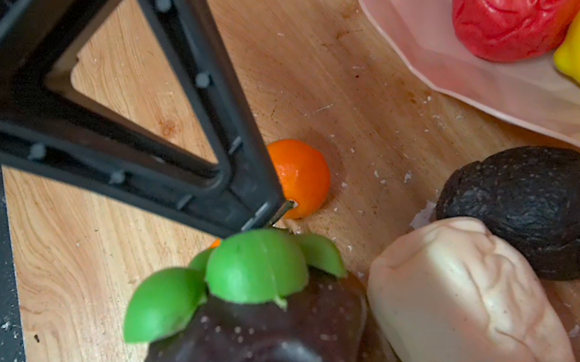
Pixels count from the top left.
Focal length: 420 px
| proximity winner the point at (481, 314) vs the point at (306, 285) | the point at (306, 285) |
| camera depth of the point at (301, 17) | 12.9 inches |
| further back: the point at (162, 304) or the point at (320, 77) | the point at (320, 77) |
